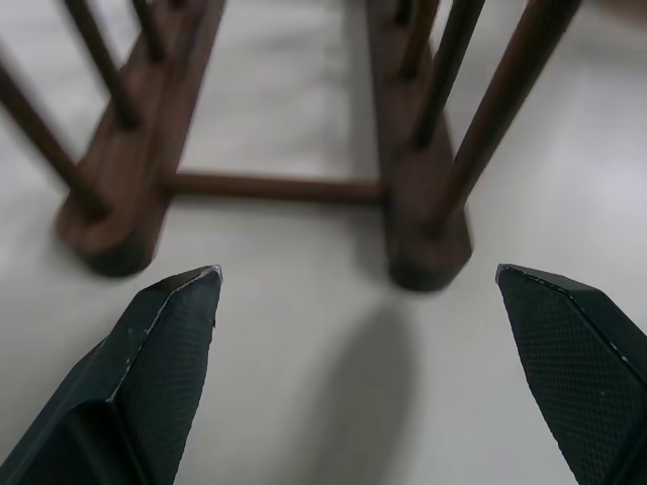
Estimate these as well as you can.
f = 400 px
> I need to know: is point (322, 291) over 3 in from the camera?
A. Yes B. No
A
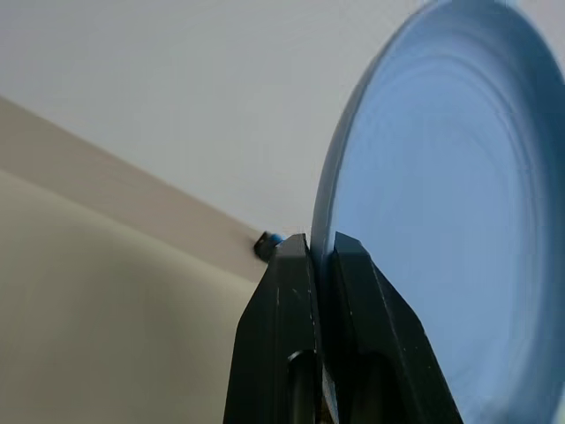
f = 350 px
> I need to know: is point (449, 82) over 12 in from the camera?
A. No B. Yes
A
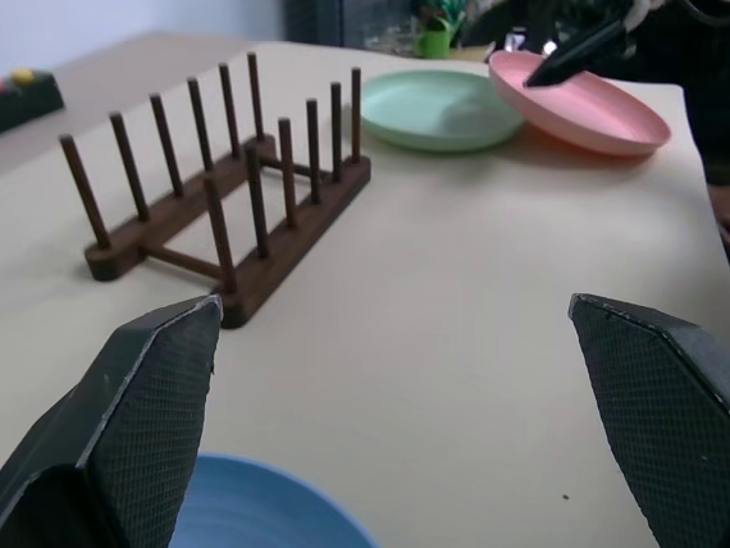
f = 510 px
> I need to know: is point (608, 40) over 28 in from the camera?
A. No B. Yes
A
